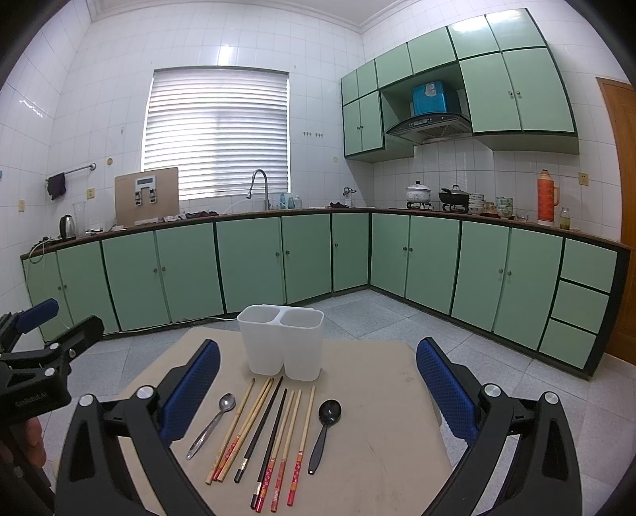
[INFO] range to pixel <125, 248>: 1.3 m
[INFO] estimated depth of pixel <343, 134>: 2.5 m
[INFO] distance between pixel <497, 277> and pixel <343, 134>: 2.2 m
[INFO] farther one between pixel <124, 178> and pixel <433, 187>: pixel <433, 187>
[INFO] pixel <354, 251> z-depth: 2.2 m
